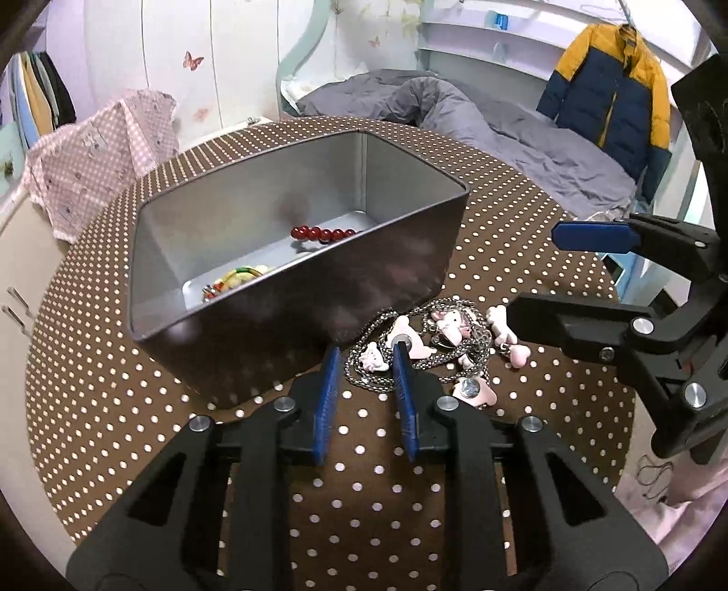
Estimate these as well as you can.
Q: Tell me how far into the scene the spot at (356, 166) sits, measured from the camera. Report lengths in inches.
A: Roughly 7.0 inches
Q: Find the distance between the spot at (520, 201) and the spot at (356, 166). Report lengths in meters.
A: Roughly 0.167 meters
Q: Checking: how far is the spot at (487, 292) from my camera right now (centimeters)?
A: Roughly 16.1 centimeters
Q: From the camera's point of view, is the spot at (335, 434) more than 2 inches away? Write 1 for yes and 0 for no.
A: 1
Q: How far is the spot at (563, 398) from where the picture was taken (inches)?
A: Roughly 4.5 inches
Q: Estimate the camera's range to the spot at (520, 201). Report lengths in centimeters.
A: Roughly 23.6 centimeters
